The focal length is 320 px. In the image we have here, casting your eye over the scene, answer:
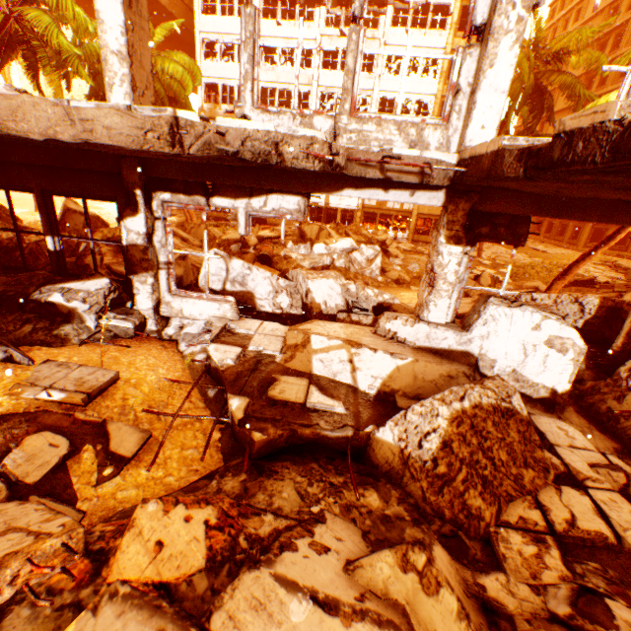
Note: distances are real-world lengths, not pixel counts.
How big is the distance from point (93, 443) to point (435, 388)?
163 inches

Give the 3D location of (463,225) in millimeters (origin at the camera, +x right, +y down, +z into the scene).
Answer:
(2170, -1319, 4613)

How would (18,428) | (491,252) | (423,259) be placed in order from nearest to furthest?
(18,428) < (423,259) < (491,252)

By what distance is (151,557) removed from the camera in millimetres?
2234

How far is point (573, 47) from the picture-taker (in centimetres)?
1372

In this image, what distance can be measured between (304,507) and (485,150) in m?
3.80

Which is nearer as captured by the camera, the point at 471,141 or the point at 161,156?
the point at 161,156

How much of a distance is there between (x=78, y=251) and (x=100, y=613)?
780 centimetres

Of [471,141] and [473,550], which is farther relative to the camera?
[471,141]

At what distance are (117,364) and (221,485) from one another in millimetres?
2795

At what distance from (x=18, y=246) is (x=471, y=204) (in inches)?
337

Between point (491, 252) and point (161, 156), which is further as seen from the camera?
point (491, 252)

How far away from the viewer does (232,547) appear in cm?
235

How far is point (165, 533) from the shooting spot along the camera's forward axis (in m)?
2.38

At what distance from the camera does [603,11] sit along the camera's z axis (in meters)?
34.0

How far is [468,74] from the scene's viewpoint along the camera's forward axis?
13.4 feet

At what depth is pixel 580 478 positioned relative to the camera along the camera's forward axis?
10.5ft

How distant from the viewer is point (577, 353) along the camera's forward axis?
4.27 meters

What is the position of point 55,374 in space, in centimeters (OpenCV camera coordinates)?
(-344, 78, 418)

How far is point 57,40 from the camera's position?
1275 centimetres

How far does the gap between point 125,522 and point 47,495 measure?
0.94 m

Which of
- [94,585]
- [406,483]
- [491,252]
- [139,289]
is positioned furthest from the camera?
[491,252]

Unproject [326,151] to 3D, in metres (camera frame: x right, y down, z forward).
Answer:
(0.12, -1.80, 3.46)
